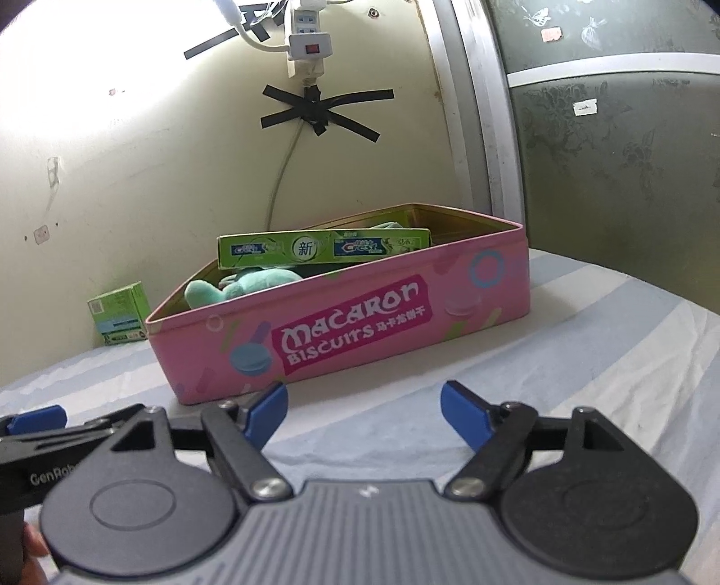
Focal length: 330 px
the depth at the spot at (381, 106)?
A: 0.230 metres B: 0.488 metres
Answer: B
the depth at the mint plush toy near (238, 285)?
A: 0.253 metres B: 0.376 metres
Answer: A
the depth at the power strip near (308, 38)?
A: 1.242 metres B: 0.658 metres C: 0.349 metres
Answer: C
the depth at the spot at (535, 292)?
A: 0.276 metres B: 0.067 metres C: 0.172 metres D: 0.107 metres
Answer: A
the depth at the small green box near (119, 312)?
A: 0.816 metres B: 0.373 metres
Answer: B
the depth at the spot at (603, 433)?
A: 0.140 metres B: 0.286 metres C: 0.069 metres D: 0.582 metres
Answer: C
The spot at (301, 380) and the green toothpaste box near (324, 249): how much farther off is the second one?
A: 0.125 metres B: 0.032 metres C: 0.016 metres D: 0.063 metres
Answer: D
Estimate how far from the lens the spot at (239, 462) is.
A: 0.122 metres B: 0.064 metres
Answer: B
